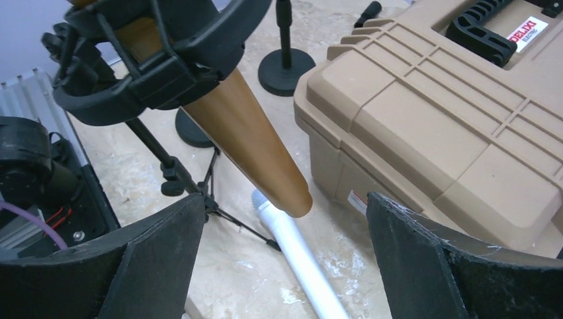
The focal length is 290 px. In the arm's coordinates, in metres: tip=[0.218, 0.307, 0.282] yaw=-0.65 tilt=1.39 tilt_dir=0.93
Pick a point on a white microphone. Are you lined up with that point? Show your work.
White microphone: at (278, 222)
Spot straight below the gripper: (293, 296)
Offset right in the image: about -0.017 m
Offset up in the image: about 0.082 m
Image right, in the arm's axes = (cos(yaw), sin(yaw)) = (cos(-0.65), sin(-0.65)) = (0.796, -0.605)
Image up, in the arm's axes = (-sin(yaw), cos(yaw)) = (0.605, 0.796)
Move = offset right * image right + offset up * image up = -0.017 * (0.796, -0.605) + 0.082 * (0.605, 0.796) = (0.036, 0.076) m
New position = tip + move = (0.218, 0.307) + (0.036, 0.076) = (0.254, 0.383) m
Distance to move = sqrt(0.036^2 + 0.076^2) = 0.084 m
Lined up (within 0.02 m)? 0.084 >= 0.02, so no
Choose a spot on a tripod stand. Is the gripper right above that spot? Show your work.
Tripod stand: at (178, 183)
Spot straight below the gripper: (293, 296)
Offset right in the image: about -0.110 m
Offset up in the image: about 0.082 m
Image right, in the arm's axes = (cos(yaw), sin(yaw)) = (cos(-0.65), sin(-0.65)) = (0.796, -0.605)
Image up, in the arm's axes = (-sin(yaw), cos(yaw)) = (0.605, 0.796)
Move = offset right * image right + offset up * image up = -0.110 * (0.796, -0.605) + 0.082 * (0.605, 0.796) = (-0.038, 0.132) m
New position = tip + move = (0.218, 0.307) + (-0.038, 0.132) = (0.180, 0.439) m
Distance to move = sqrt((-0.038)^2 + 0.132^2) = 0.137 m
Lined up (within 0.02 m)? 0.137 >= 0.02, so no
